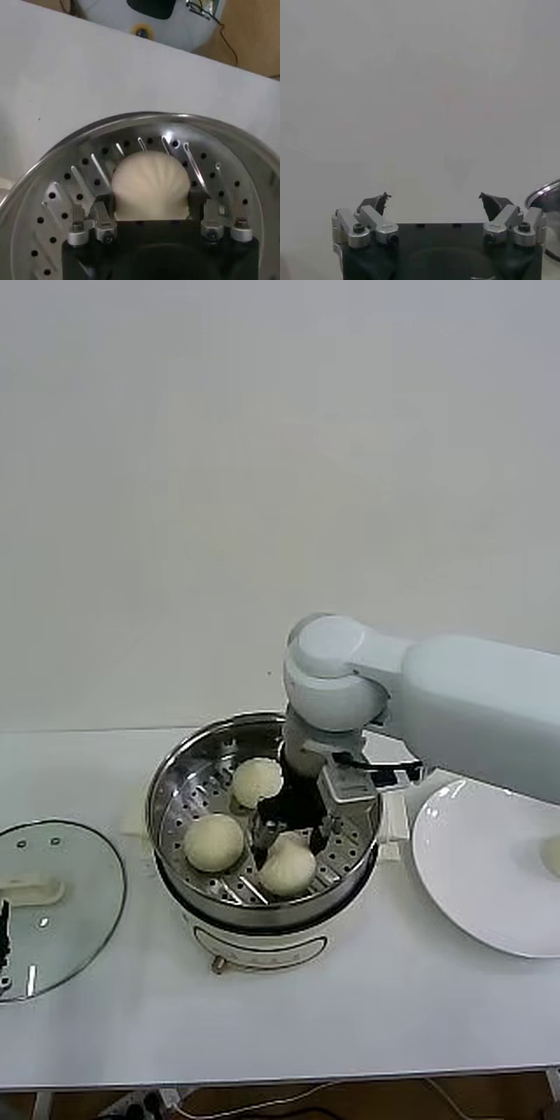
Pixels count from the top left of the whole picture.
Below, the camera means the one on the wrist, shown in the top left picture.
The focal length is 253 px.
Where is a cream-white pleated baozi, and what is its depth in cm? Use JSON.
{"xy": [150, 185], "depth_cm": 23.0}
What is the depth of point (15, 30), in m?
0.36
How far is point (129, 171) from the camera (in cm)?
23.6
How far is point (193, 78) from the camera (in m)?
0.42
